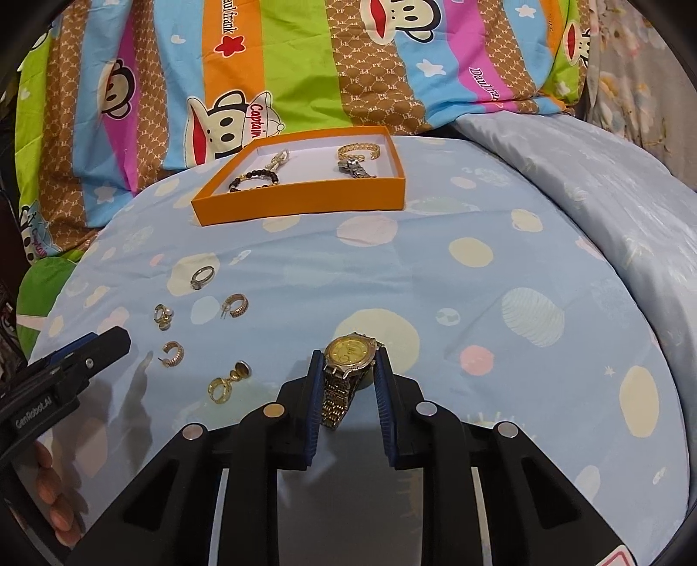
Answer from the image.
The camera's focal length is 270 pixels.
Q1. At what distance from the camera does the point at (394, 462) appear?
A1. Roughly 6.5 centimetres.

Q2. If you stretched a string from the point at (189, 290) straight to the point at (241, 173), how long would it be?
A2. Roughly 21.5 centimetres.

Q3. I'm trying to tell which is farther from the camera, the point at (245, 302) or the point at (559, 205).
A3. The point at (559, 205).

Q4. The point at (241, 173) closer than 20 centimetres to the lens? Write 1 for yes and 0 for no.
A4. 0

Q5. How long would a straight line from the point at (559, 205) to the point at (163, 419) be?
A5. Roughly 41.1 centimetres.

Q6. The point at (515, 312) is how far from the camera?
A6. Roughly 15.0 centimetres.

